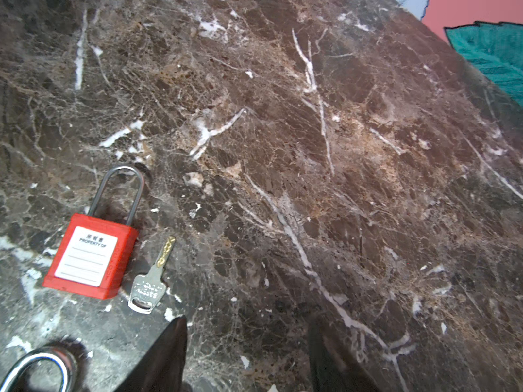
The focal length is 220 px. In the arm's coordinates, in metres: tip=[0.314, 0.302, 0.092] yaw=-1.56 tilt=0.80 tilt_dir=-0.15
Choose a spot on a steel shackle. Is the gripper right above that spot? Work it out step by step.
Steel shackle: at (36, 370)
Going straight down, the gripper lands at: (226, 306)
Error right in the picture ≈ -0.119 m
Error up in the picture ≈ -0.033 m
Picture right, in the arm's axes = (cos(yaw), sin(yaw)) = (cos(-1.56), sin(-1.56)) = (0.011, -1.000)
Picture up, in the arm's axes = (-sin(yaw), cos(yaw)) = (1.000, 0.011)
Move = error right * picture right + error up * picture up = -0.119 * (0.011, -1.000) + (-0.033) * (1.000, 0.011) = (-0.034, 0.119) m
Target = tip + move = (0.314, 0.302) + (-0.034, 0.119) = (0.280, 0.421) m
Length of the move = sqrt((-0.034)^2 + 0.119^2) = 0.124 m
Lined up (within 0.02 m)? 0.124 >= 0.02, so no
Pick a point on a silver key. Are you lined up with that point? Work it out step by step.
Silver key: at (152, 277)
Going straight down, the gripper lands at: (226, 306)
Error right in the picture ≈ -0.055 m
Error up in the picture ≈ 0.019 m
Picture right, in the arm's axes = (cos(yaw), sin(yaw)) = (cos(-1.56), sin(-1.56)) = (0.011, -1.000)
Picture up, in the arm's axes = (-sin(yaw), cos(yaw)) = (1.000, 0.011)
Move = error right * picture right + error up * picture up = -0.055 * (0.011, -1.000) + 0.019 * (1.000, 0.011) = (0.018, 0.055) m
Target = tip + move = (0.314, 0.302) + (0.018, 0.055) = (0.332, 0.357) m
Length of the move = sqrt(0.018^2 + 0.055^2) = 0.058 m
Lined up (within 0.02 m)? 0.058 >= 0.02, so no
